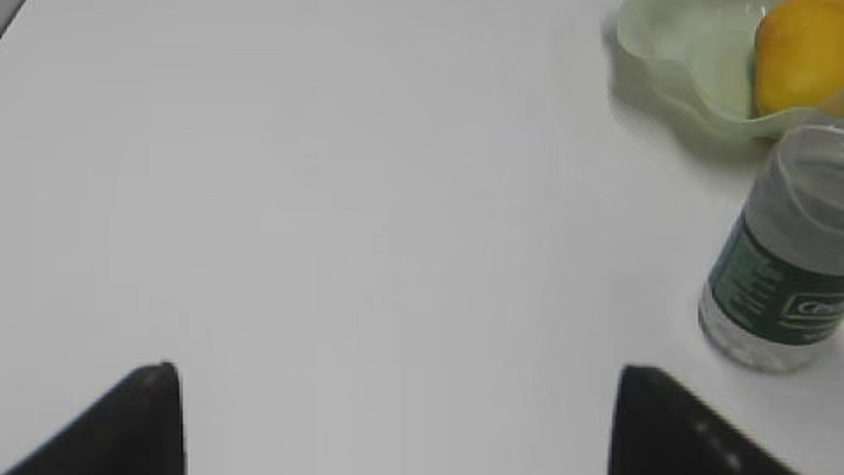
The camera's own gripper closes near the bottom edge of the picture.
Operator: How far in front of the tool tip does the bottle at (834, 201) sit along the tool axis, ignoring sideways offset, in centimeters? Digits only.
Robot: 21.2
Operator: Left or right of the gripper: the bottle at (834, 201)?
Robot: right
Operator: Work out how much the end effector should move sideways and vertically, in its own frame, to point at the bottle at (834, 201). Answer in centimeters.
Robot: right: 17.2, down: 4.6
